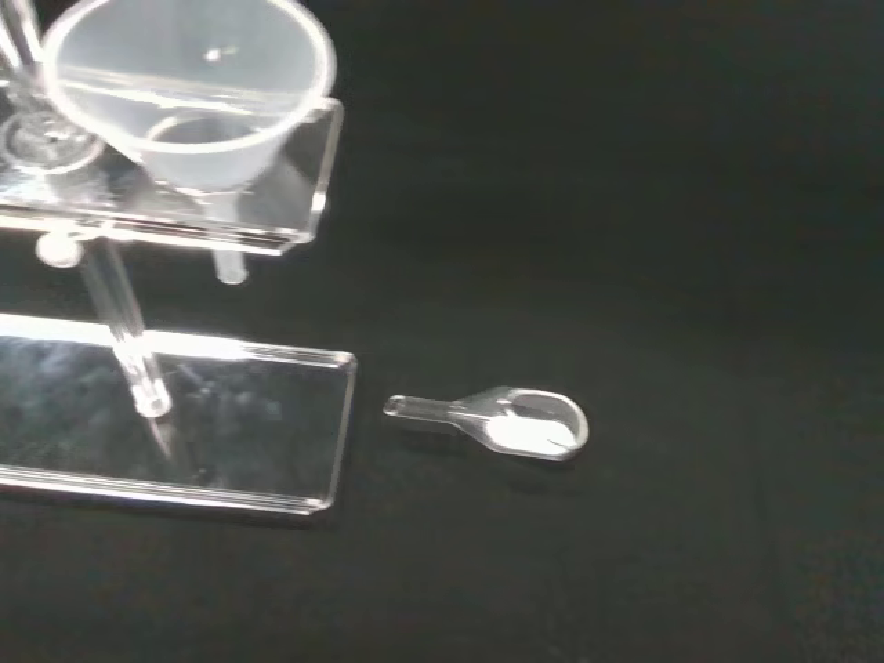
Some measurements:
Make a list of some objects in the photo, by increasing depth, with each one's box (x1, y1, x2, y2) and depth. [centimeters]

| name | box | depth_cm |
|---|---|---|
| clear glass tube | [0, 0, 41, 97] | 27.4 |
| translucent plastic funnel | [44, 0, 336, 193] | 30.1 |
| clear glass tube | [81, 238, 171, 419] | 35.5 |
| clear acrylic rack | [0, 0, 356, 515] | 44.3 |
| clear glass scoop | [384, 387, 588, 461] | 44.7 |

